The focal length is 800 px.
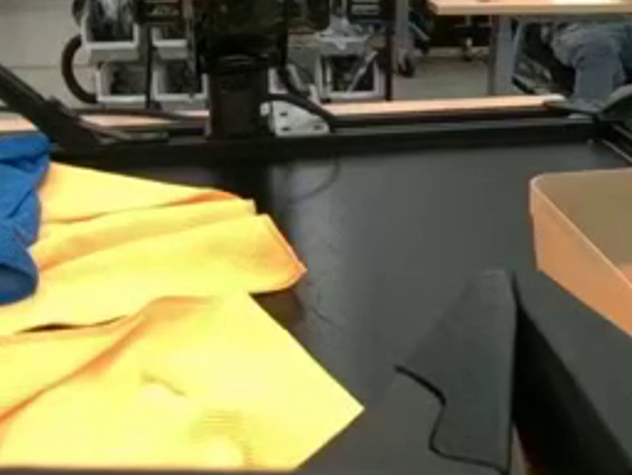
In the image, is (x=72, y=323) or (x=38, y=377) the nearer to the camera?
(x=38, y=377)

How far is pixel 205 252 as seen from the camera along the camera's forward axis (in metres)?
0.516

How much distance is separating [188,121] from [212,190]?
0.588 feet

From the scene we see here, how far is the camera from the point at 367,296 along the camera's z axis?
1.612 ft

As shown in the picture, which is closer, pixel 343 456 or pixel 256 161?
pixel 343 456

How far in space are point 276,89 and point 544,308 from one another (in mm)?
706

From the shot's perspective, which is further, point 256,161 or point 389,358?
point 256,161

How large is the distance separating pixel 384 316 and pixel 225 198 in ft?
0.594

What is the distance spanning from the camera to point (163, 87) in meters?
2.203

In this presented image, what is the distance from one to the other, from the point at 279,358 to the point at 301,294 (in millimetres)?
90

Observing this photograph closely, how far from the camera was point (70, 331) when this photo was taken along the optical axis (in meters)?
0.424

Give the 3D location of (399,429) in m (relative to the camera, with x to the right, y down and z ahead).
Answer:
(0.007, 0.015, 0.064)

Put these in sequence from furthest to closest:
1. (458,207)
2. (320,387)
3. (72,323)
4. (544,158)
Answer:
(544,158) > (458,207) > (72,323) > (320,387)

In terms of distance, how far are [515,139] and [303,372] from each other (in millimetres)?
437

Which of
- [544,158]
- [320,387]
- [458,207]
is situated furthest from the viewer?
[544,158]

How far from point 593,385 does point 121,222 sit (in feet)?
1.691

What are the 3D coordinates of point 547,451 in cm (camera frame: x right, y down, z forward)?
(2.4, 2.2, 8.3)

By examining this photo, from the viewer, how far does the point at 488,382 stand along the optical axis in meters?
0.072

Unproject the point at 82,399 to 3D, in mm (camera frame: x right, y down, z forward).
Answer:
(-106, 74, 395)

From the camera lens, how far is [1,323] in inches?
18.40

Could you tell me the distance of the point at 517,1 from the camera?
2.120 meters

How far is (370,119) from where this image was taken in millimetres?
785

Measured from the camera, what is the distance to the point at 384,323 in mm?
460
